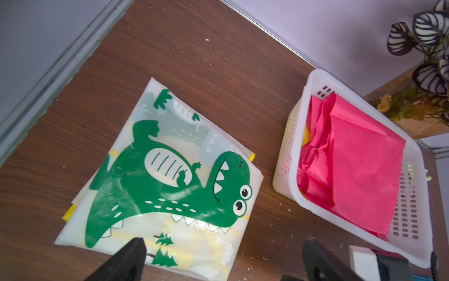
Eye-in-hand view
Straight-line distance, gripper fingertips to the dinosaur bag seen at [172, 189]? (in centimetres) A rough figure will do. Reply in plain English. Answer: Measured from the fingertips, the dinosaur bag seen at [172, 189] is 15 centimetres away.
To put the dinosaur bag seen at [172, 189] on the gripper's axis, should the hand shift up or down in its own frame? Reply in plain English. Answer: For pointing at the dinosaur bag seen at [172, 189], the required vertical shift in the gripper frame is down.
